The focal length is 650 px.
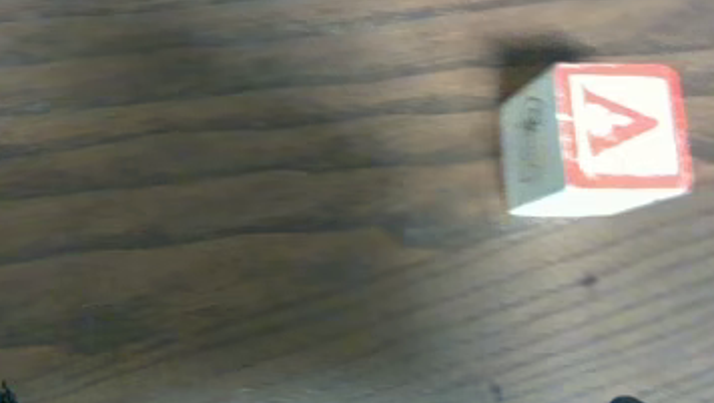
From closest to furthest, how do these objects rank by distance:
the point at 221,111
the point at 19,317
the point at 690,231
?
1. the point at 19,317
2. the point at 221,111
3. the point at 690,231

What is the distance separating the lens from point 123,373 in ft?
0.467

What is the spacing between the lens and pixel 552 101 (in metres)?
0.149

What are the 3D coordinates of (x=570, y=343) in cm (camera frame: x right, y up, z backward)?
(5.4, -3.6, -16.9)

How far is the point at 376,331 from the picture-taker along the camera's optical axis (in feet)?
0.518

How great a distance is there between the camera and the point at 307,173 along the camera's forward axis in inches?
6.36

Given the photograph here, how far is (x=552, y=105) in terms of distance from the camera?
14.9cm

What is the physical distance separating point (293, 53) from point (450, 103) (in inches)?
1.70

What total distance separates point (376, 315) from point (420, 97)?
5.8cm

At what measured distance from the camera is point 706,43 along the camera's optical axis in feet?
0.651

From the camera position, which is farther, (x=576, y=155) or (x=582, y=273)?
(x=582, y=273)

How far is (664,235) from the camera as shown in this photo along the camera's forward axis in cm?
18.2

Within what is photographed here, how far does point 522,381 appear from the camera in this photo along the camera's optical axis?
0.164 metres

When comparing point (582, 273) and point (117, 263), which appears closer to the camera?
point (117, 263)

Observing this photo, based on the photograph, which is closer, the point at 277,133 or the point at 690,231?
the point at 277,133

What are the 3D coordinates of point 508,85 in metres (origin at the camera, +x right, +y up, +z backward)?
(0.041, 0.032, -0.180)

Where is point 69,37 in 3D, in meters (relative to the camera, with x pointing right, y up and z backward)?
(-0.070, 0.040, -0.154)

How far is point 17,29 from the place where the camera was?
0.151 m

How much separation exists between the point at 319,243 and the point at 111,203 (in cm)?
5.0

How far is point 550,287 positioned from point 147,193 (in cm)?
10.4

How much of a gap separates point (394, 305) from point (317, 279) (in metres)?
0.020

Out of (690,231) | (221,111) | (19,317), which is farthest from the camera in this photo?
(690,231)

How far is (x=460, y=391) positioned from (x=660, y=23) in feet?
0.402
